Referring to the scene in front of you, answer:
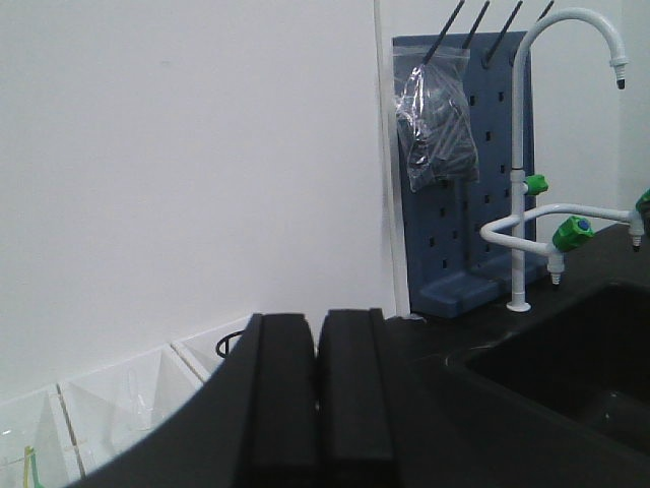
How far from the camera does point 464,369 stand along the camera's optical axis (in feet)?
2.716

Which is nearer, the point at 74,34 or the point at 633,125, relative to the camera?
the point at 74,34

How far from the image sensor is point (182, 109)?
74.1cm

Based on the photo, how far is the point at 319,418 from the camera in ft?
0.269

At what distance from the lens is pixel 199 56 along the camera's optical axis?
744 mm

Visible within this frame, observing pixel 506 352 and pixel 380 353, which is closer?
pixel 380 353

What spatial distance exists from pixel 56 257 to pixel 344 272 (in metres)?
0.496

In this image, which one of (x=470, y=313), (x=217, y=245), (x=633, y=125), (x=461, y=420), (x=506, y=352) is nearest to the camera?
(x=461, y=420)

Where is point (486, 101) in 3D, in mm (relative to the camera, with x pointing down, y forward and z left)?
(-259, 1072, -365)

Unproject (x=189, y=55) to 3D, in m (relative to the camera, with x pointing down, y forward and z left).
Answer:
(-0.244, 0.735, 0.184)

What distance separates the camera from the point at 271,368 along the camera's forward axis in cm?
9.4

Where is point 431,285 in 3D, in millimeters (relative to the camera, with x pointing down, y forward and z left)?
(130, 1045, -241)

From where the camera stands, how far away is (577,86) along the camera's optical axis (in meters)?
1.300

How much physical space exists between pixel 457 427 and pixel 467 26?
0.763 m

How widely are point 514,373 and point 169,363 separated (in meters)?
0.614

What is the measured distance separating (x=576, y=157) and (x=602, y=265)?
316 millimetres

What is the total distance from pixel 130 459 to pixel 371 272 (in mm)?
944

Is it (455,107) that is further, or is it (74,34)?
(455,107)

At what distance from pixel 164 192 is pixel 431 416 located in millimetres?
711

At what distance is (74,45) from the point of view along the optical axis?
2.138 ft

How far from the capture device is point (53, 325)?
687 millimetres

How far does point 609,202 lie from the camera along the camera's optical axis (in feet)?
4.844

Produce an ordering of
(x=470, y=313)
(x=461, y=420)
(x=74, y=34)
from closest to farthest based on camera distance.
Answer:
(x=74, y=34) < (x=461, y=420) < (x=470, y=313)
